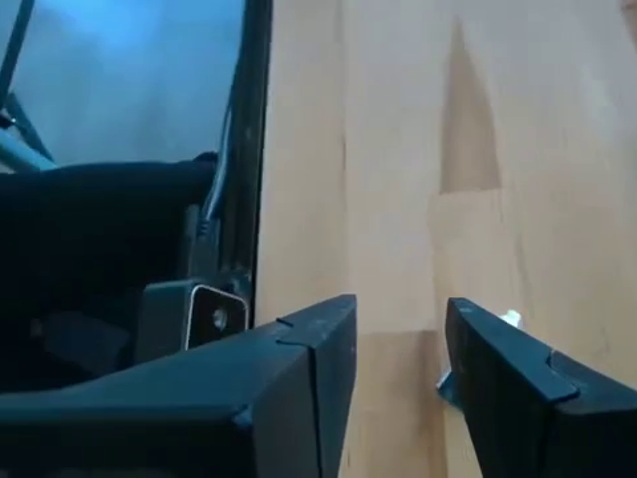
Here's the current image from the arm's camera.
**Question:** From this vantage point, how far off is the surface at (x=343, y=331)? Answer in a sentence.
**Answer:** Measured from the camera, the surface at (x=343, y=331) is 88 mm away.

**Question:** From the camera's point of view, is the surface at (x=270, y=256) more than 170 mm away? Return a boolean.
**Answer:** true

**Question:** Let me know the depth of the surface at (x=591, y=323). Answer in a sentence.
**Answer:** In this image, the depth of the surface at (x=591, y=323) is roughly 180 mm.

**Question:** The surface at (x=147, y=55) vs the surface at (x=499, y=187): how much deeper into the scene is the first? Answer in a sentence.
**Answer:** Measured from the camera, the surface at (x=147, y=55) sits behind the surface at (x=499, y=187) by 1309 mm.

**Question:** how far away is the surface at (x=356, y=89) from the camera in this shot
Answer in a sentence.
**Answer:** The camera sees the surface at (x=356, y=89) at a depth of 260 mm.

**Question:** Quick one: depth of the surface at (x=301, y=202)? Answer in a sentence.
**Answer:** The image puts the surface at (x=301, y=202) at a depth of 246 mm.

